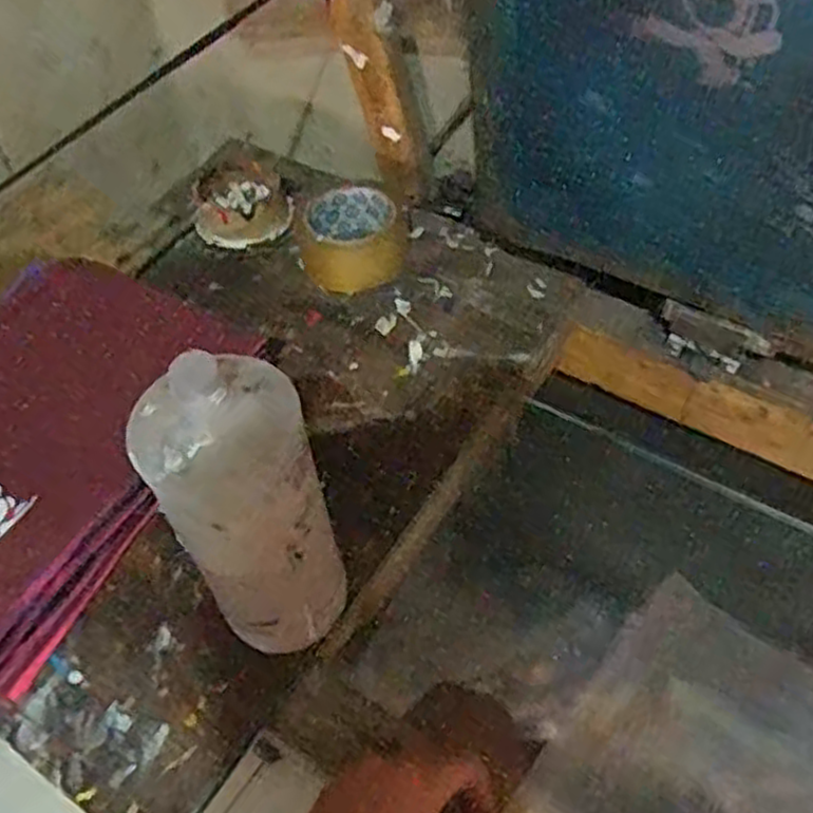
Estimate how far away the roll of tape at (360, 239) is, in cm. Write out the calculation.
Edge pixels: (353, 185), (353, 294)
Real size ≈ 10.1 cm
Apparent size = 294 - 185 = 109 px
Focal length ≈ 780 px
Distance = focal length · real size / apparent size = 780 · 10.1 / 109 = 72.3 cm
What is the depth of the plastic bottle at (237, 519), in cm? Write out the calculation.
Edge pixels: (173, 358), (333, 625)
Real size ≈ 17.3 cm
Apparent size = √((333 - 173)² + (625 - 358)²) = 311 px
Distance = focal length · real size / apparent size = 780 · 17.3 / 311 = 43.4 cm
